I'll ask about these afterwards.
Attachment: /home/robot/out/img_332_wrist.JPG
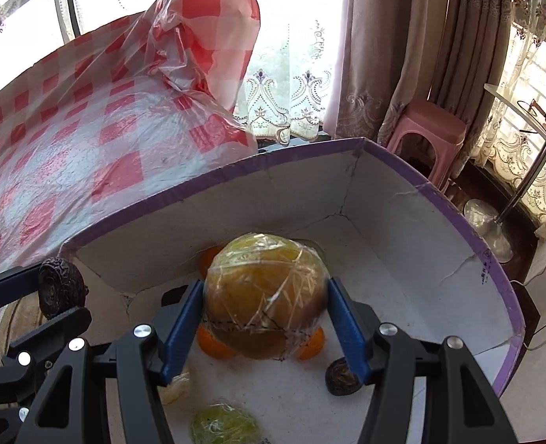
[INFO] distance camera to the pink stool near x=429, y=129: 74 cm.
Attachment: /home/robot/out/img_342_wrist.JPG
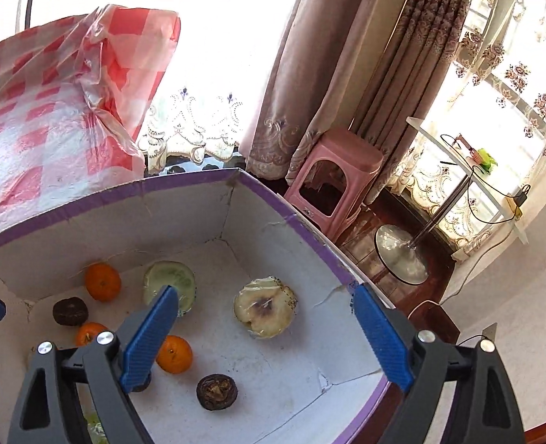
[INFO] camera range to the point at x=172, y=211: 23 cm.
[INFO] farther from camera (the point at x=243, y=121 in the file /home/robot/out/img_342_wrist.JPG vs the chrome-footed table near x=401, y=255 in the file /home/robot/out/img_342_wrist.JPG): The chrome-footed table near x=401, y=255 in the file /home/robot/out/img_342_wrist.JPG.
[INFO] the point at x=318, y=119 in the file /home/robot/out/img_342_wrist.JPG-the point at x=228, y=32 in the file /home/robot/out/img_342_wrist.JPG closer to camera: The point at x=228, y=32 in the file /home/robot/out/img_342_wrist.JPG.
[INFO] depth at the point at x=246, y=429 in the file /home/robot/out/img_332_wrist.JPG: 14 cm.
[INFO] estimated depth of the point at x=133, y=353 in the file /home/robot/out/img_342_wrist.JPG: 6 cm.
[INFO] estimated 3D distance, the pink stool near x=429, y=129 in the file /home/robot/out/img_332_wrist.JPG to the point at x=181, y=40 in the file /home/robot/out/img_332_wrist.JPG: 88 cm.
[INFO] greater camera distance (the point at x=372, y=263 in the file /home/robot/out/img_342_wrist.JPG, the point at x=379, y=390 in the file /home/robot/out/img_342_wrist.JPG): The point at x=372, y=263 in the file /home/robot/out/img_342_wrist.JPG.
